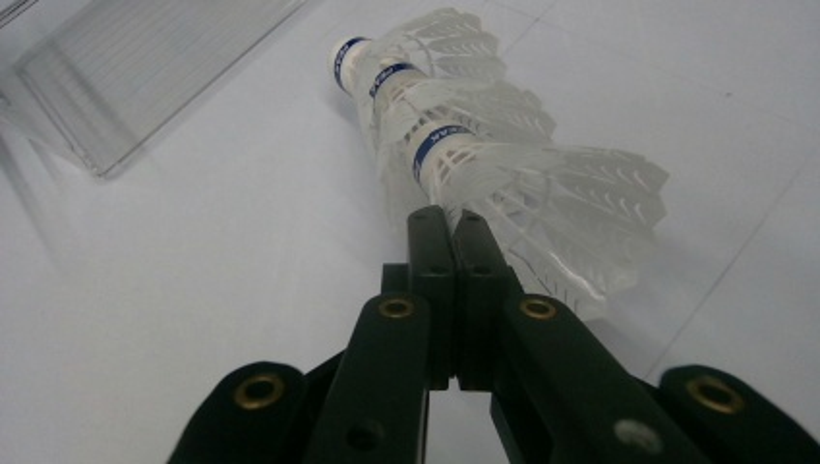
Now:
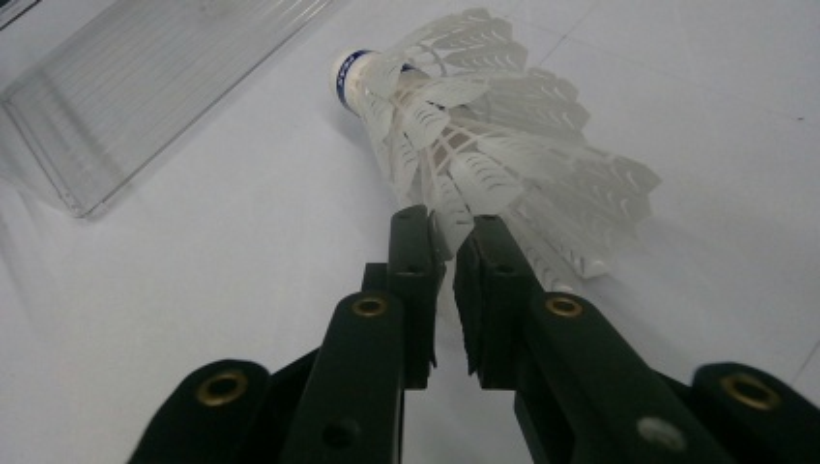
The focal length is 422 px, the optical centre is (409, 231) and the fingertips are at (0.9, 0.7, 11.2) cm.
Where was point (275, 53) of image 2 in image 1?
[276, 30]
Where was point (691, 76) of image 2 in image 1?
[645, 57]
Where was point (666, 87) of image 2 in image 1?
[623, 67]
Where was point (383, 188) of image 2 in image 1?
[376, 169]
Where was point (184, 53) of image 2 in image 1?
[191, 27]
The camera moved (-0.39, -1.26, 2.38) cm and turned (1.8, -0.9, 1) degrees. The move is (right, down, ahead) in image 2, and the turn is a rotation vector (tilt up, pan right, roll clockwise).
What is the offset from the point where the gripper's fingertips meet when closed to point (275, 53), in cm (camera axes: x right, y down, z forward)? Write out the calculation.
In image 1: (276, 30)
Lens distortion: small
Without the rotation = (276, 30) rotated by (-1.8, 0.9, -1) degrees = (282, 49)
Disparity in x = 282 − 275 = 7 px, too small to triangulate
Depth ≈ 21.9 cm
Right of the camera = (x − centre x) × depth / focal length = (275 − 409) × 21.9 / 422 = -7.0 cm
Down from the camera = (y − centre y) × depth / focal length = (53 − 231) × 21.9 / 422 = -9.2 cm
From the fingertips = (right, down, depth) − fingertips = (-7.0, -9.2, 21.9) − (0.9, 0.7, 11.2) = (-7.9, -9.9, 10.7) cm
If I closed now, would that point be between the fingertips? no
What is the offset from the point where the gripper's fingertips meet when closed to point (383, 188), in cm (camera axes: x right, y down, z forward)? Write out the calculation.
In image 1: (376, 169)
Lens distortion: small
Without the rotation = (376, 169) rotated by (-1.8, 0.9, -1) degrees = (382, 183)
Disparity in y = 183 − 188 = -5 px, too small to triangulate
Depth ≈ 16.5 cm
Right of the camera = (x − centre x) × depth / focal length = (383 − 409) × 16.5 / 422 = -1.0 cm
Down from the camera = (y − centre y) × depth / focal length = (188 − 231) × 16.5 / 422 = -1.7 cm
From the fingertips = (right, down, depth) − fingertips = (-1.0, -1.7, 16.5) − (0.9, 0.7, 11.2) = (-1.9, -2.4, 5.3) cm
If I closed now, would that point be between the fingertips? no
